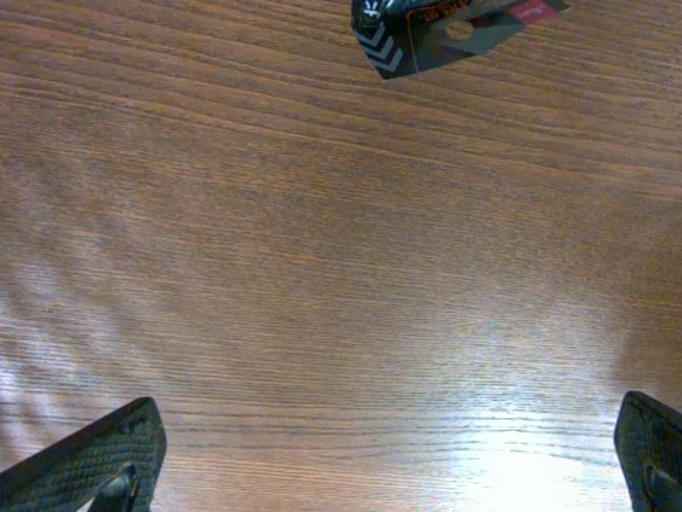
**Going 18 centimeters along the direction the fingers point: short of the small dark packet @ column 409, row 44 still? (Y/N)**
N.

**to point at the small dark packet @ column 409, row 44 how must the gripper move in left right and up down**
0.7 centimeters right and 6.8 centimeters up in the gripper frame.

